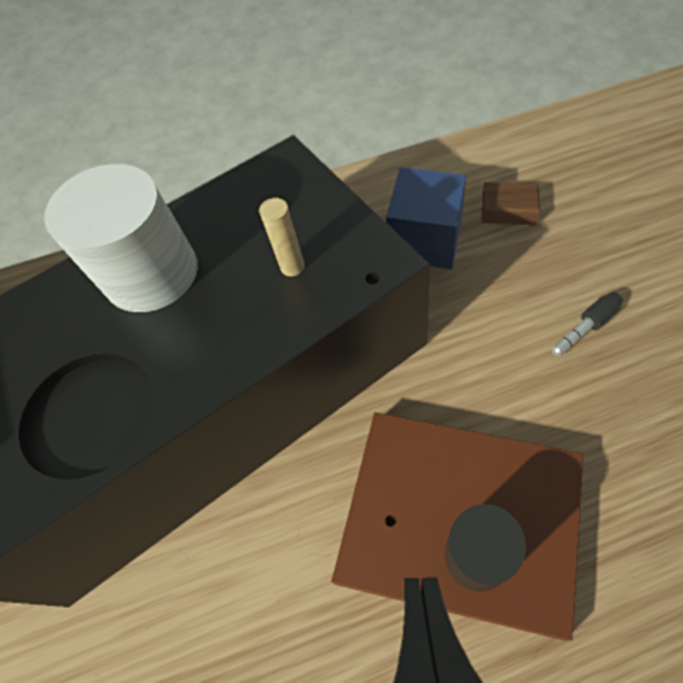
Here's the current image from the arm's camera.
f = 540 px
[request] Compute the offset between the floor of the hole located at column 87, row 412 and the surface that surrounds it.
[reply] 6mm.
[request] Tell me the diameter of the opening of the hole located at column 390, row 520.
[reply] 5mm.
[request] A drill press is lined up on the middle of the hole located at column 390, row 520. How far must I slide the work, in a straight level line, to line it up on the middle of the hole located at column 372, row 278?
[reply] 93mm.
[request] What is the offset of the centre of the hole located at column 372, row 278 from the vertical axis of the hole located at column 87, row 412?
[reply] 128mm.
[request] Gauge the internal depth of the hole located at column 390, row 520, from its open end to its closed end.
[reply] 11mm.
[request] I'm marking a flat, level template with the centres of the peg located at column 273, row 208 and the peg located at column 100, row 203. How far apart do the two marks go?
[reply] 65mm.
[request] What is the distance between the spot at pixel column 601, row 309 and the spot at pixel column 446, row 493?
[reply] 136mm.
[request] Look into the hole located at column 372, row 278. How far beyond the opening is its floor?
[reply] 4mm.
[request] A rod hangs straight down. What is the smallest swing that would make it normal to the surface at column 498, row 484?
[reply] 0°.
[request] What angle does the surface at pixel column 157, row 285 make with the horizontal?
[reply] 90°.
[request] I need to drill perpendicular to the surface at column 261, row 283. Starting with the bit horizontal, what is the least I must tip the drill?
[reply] 90°.
